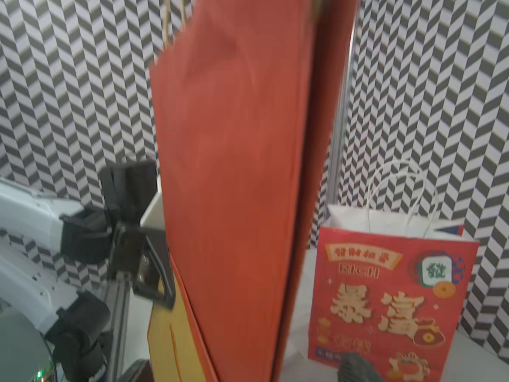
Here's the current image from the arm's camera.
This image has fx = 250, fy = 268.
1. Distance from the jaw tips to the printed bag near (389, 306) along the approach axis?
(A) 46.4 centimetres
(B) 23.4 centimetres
(B) 23.4 centimetres
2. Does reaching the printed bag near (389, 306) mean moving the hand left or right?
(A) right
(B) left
(A) right
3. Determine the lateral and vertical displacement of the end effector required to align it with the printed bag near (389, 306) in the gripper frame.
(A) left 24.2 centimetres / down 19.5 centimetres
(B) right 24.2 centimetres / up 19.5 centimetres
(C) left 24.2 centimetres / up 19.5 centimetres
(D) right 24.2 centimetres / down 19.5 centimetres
(D) right 24.2 centimetres / down 19.5 centimetres
